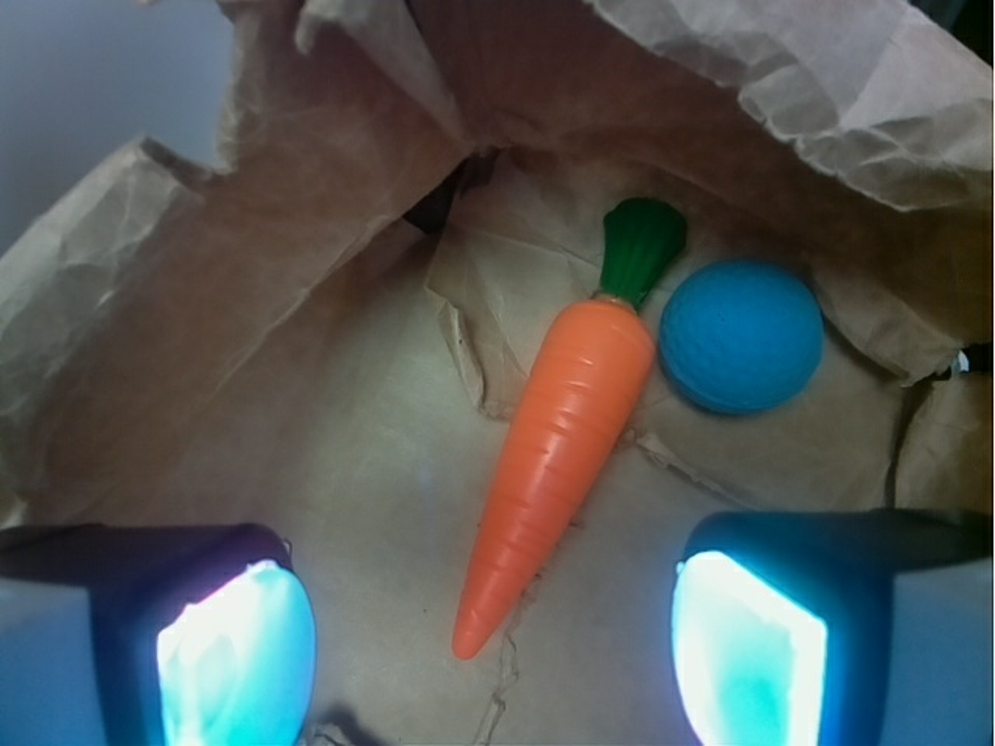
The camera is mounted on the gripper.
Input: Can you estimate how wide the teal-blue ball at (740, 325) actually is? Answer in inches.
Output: ~1.6 in
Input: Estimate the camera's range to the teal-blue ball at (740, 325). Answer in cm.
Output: ~12.6 cm
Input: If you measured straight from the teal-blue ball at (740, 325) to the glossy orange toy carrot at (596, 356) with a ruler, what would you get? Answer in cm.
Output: ~3.7 cm
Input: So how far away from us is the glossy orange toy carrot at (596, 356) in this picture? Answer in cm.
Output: ~13.1 cm
